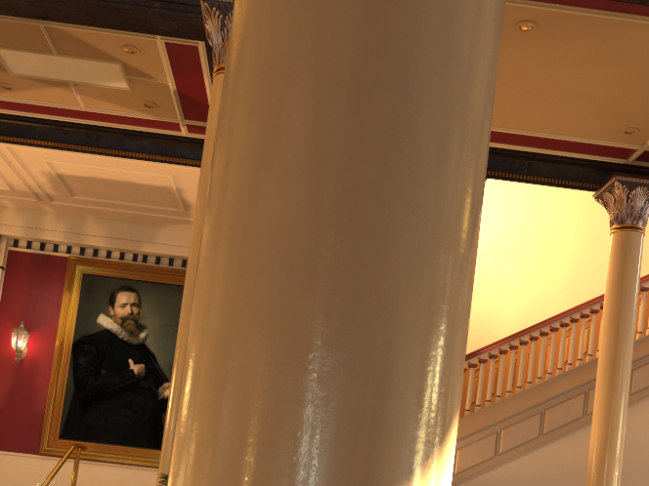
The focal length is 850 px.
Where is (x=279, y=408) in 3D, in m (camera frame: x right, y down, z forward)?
(-0.05, 0.17, 0.89)

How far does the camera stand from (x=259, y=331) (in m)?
0.92

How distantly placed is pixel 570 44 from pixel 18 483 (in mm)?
10927

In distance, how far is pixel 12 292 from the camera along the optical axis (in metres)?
14.8

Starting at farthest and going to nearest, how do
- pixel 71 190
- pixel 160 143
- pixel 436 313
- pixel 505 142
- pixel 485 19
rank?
pixel 71 190
pixel 160 143
pixel 505 142
pixel 485 19
pixel 436 313

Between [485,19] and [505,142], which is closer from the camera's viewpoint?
[485,19]

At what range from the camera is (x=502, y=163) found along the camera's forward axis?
33.1 ft

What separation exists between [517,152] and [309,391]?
945 cm

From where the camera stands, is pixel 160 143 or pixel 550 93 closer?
pixel 550 93

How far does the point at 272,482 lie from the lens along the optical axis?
2.83 ft

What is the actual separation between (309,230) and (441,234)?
6.0 inches

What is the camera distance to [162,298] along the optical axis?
14836 millimetres

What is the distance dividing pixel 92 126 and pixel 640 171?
6.44 metres

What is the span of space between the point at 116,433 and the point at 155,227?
3.55 metres

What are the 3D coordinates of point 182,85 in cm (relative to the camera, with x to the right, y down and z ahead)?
(-152, -161, 948)

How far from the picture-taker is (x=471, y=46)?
1059mm

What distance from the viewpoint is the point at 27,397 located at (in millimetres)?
14257

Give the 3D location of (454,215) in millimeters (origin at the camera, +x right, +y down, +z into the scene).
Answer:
(148, -30, 1004)

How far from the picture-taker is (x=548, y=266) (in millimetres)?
15586

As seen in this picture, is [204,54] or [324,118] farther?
[204,54]

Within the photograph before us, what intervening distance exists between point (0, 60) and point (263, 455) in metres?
9.35

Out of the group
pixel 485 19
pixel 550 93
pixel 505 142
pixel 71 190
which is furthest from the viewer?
pixel 71 190

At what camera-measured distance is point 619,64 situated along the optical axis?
319 inches
